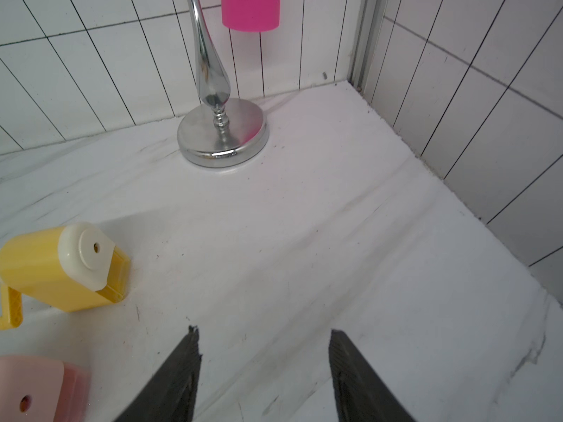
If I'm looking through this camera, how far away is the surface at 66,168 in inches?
14.3
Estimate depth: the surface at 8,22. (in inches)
11.4
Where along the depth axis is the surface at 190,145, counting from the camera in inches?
14.2
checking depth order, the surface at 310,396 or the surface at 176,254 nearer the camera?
surface at 310,396
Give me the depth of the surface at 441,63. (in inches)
13.3
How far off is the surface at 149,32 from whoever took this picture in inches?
13.7
